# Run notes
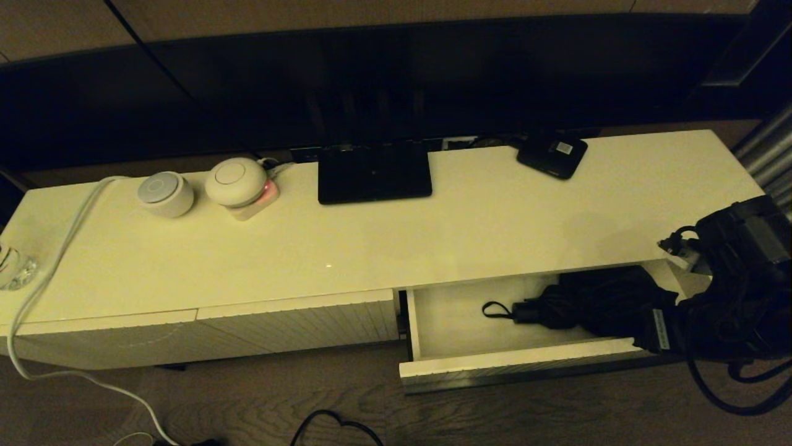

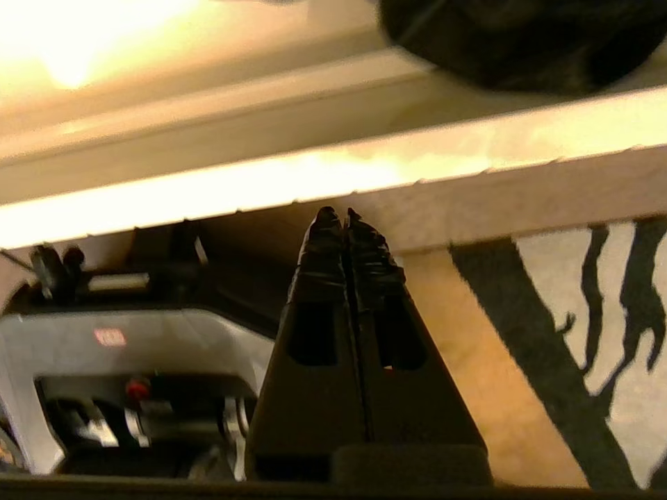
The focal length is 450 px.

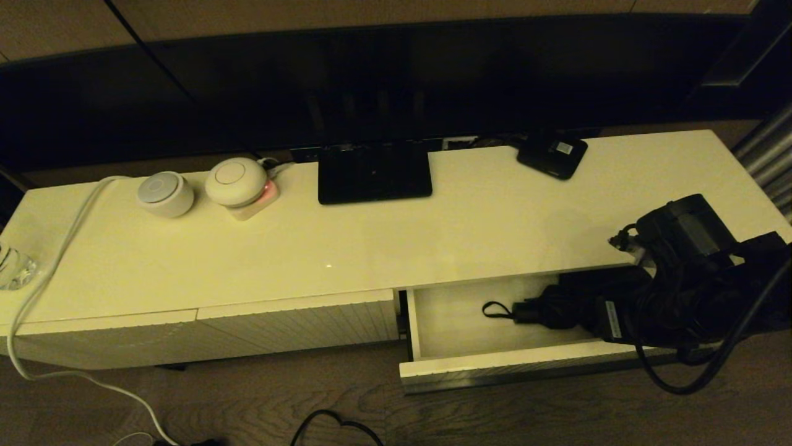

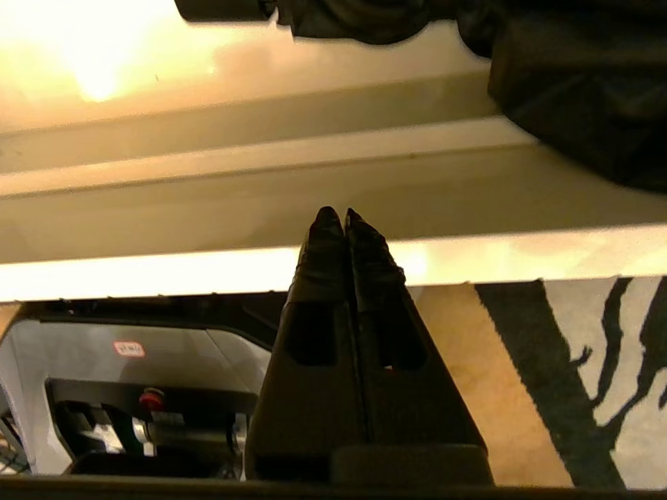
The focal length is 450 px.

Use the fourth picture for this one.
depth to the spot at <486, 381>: 29.8 in
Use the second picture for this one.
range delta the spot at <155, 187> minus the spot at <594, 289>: -20.0 in
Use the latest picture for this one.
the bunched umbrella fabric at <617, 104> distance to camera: 6.0 in
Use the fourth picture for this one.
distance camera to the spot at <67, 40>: 9.2 in
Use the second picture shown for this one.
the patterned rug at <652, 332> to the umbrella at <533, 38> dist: 28.1 in
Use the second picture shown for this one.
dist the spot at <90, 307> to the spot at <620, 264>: 27.0 in
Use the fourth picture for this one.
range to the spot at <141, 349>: 17.5 in
